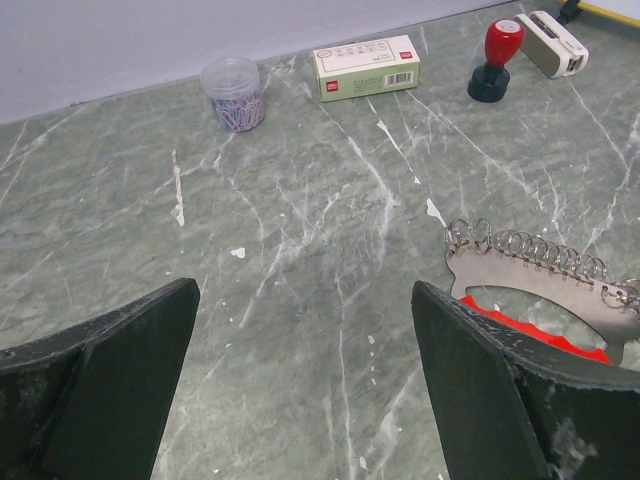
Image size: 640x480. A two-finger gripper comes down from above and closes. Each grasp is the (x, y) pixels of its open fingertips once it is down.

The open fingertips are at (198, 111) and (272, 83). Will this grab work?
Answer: Yes

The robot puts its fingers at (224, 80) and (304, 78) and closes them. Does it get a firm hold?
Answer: No

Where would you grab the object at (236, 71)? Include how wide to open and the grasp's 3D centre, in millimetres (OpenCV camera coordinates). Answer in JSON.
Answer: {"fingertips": [[198, 105], [272, 88]], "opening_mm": 80, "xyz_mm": [-89, -156, 418]}

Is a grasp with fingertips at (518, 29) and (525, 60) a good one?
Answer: No

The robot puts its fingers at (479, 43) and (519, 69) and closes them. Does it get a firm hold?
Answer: Yes

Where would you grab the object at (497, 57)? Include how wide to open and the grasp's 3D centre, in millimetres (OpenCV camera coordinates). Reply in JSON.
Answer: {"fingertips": [[474, 57], [522, 58]], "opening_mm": 49, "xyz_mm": [185, -191, 400]}

